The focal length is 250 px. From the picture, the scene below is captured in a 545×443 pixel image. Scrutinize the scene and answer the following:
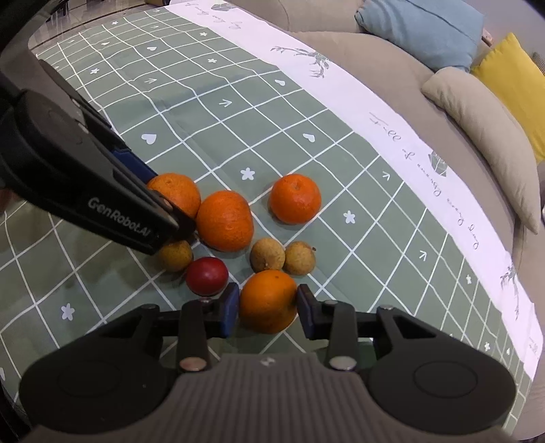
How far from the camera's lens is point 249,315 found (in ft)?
0.463

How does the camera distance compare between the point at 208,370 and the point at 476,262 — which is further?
the point at 476,262

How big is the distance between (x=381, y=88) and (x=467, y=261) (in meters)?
0.344

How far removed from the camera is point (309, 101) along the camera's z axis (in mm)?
306

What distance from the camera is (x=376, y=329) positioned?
3.19 inches

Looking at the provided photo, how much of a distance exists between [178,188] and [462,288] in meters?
0.338

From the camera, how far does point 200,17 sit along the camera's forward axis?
36.4 centimetres

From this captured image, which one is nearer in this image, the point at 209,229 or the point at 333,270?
the point at 209,229

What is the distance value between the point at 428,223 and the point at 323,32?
20.76 inches

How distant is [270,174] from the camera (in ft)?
0.773

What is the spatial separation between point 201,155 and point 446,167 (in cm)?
38.9

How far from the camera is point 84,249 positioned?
0.163m

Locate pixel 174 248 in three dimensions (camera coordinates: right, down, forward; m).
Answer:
(-0.064, 0.012, 0.164)

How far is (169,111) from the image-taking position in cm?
23.6

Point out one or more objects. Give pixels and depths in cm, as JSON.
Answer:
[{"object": "plum", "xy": [207, 275], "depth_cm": 16.4}]

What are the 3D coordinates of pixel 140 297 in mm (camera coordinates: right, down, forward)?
(-94, 49, 163)

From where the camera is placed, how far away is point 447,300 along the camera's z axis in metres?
0.237

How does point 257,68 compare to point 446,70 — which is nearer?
point 257,68
